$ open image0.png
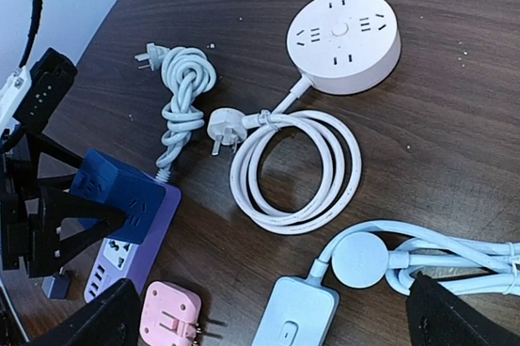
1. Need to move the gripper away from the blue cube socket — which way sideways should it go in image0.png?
Right
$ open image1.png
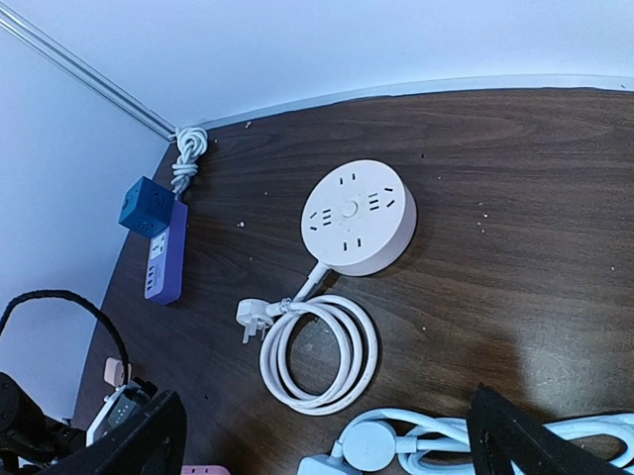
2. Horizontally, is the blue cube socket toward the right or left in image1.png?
Left
